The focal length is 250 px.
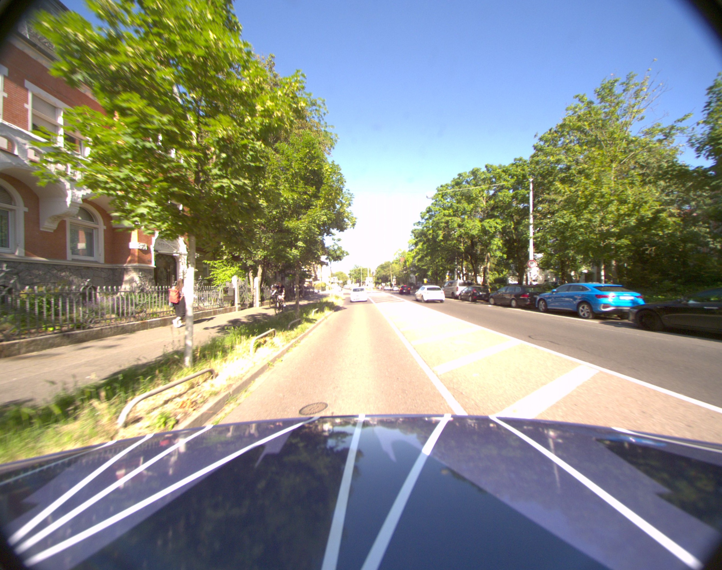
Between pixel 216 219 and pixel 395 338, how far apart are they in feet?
20.0

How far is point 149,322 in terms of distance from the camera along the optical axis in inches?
341

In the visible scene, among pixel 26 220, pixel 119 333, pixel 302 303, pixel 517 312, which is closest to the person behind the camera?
pixel 119 333

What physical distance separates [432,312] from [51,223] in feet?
59.7

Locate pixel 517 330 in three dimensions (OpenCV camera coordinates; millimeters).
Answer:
(5808, 1584, 9478)

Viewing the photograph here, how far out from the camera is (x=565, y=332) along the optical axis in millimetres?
9022

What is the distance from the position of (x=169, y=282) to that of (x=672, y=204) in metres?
30.6

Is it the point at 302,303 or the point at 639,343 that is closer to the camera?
the point at 639,343

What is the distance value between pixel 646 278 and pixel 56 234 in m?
30.9

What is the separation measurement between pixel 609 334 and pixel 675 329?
1491 millimetres

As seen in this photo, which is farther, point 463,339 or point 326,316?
point 326,316

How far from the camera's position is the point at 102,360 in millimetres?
5448

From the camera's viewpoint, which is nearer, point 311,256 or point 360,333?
point 360,333

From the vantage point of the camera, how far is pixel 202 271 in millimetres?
20116

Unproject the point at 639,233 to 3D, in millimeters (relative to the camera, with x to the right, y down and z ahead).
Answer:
(12129, -2387, 11083)

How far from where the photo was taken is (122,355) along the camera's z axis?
19.1ft

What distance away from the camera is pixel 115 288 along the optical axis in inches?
508

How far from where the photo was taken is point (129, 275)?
1300cm

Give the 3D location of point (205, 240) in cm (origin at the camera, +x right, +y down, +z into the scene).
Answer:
(-272, -82, 439)

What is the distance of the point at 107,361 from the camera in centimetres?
540

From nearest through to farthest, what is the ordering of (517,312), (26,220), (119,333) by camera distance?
(119,333), (26,220), (517,312)

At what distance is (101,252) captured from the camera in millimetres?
12469

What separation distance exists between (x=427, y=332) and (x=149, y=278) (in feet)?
48.3
